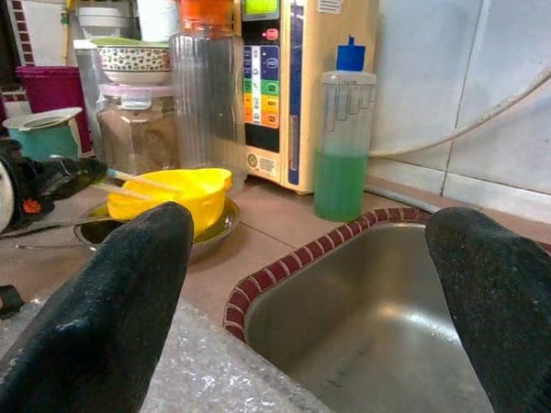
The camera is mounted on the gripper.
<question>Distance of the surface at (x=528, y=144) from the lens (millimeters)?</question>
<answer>I'd estimate 436 mm.</answer>
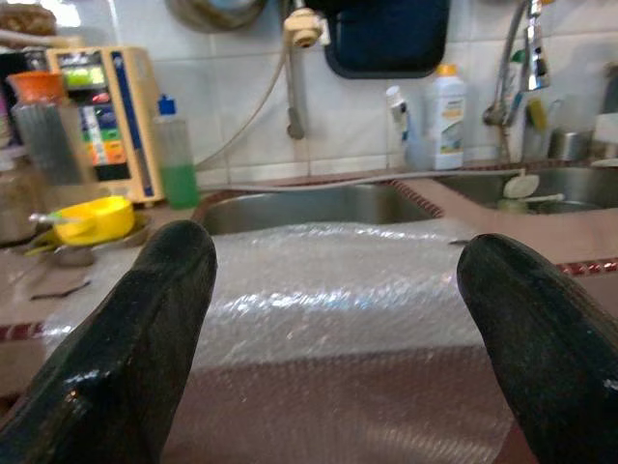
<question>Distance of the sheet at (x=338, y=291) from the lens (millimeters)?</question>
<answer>I'd estimate 392 mm.</answer>
